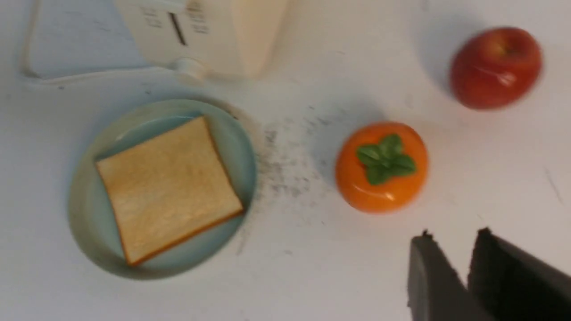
### What's the distance to the spot at pixel <159, 218> from the camera position (centimetres)? Return JSON.
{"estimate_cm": 38.0}

### What's the distance to the spot at pixel <466, 104> from the camera position (centimetres)? Return JSON.
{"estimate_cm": 40.7}

### What's the distance to the spot at pixel <536, 290> from the camera position (centimetres)? Return JSON.
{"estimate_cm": 8.1}

